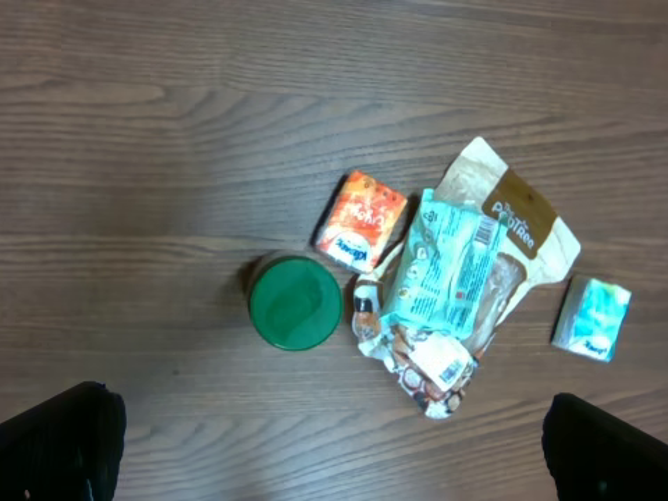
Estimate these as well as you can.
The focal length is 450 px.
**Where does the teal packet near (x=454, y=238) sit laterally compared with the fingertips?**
10.4 centimetres to the right.

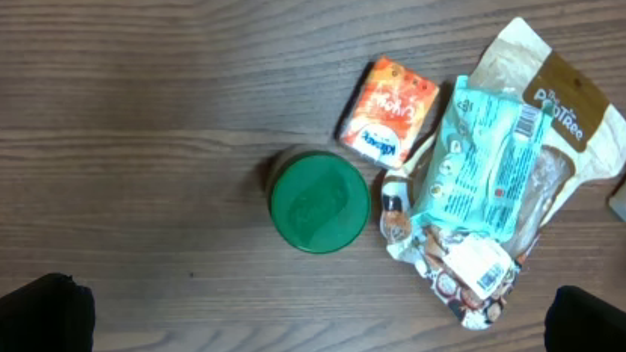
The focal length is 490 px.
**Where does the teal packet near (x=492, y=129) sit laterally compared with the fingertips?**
13.5 centimetres to the right.

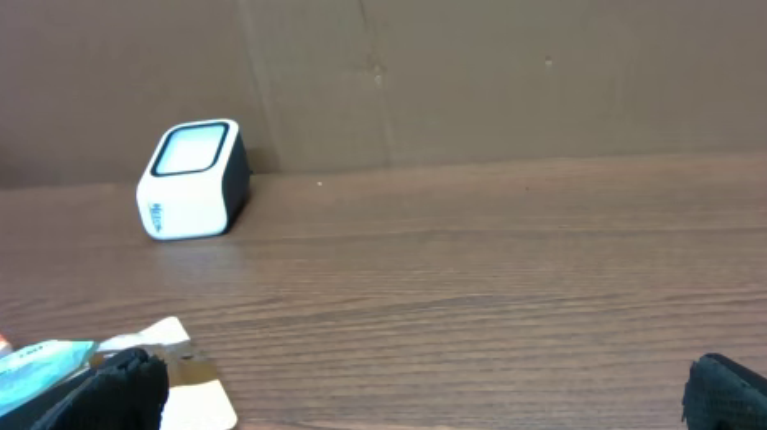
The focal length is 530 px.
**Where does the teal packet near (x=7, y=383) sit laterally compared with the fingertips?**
25.4 centimetres to the left.

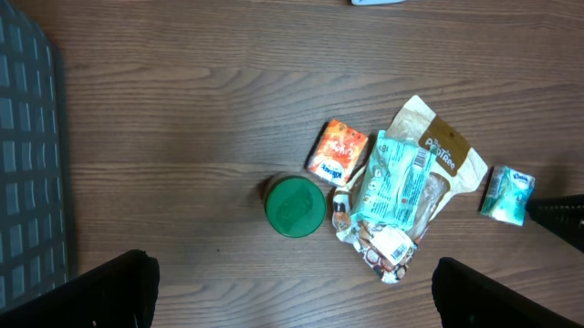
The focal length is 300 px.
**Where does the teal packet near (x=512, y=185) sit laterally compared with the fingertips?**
30.7 centimetres to the right.

